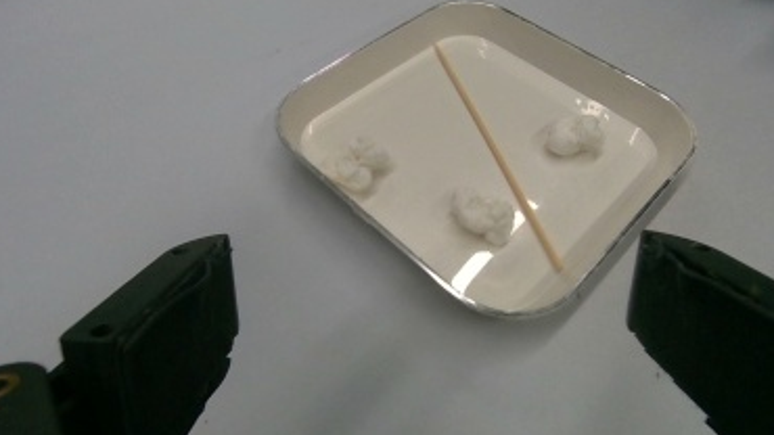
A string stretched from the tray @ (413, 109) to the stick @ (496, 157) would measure 0.050 m.
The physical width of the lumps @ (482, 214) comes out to 0.023 m.
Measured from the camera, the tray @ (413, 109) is 0.228 m away.
